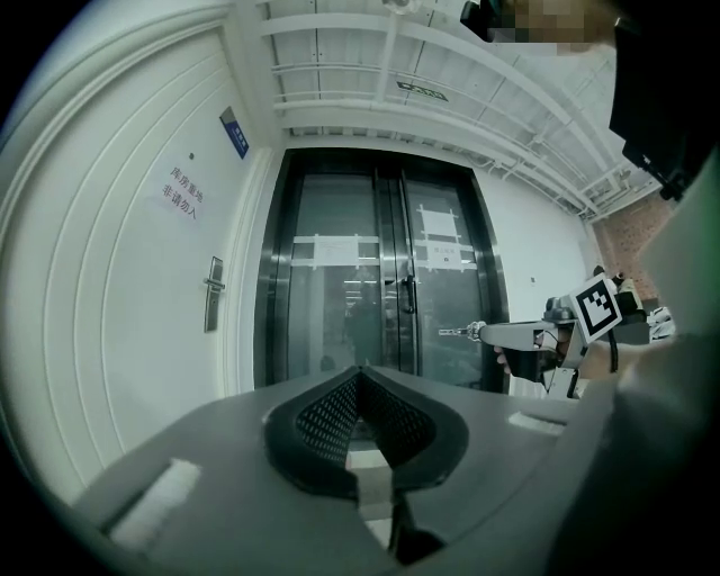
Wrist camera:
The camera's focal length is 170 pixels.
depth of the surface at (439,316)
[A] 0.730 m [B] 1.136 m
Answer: B
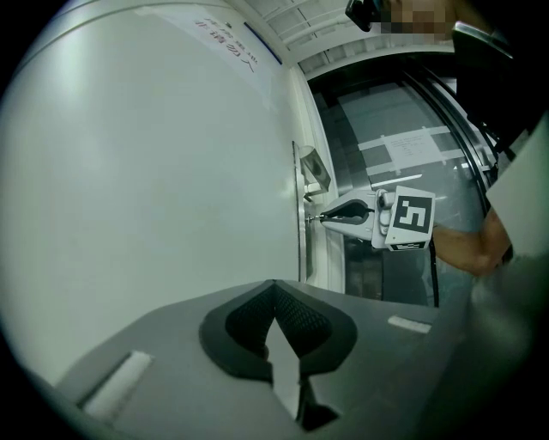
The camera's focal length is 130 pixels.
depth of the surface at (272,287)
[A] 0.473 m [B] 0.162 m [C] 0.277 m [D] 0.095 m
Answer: D
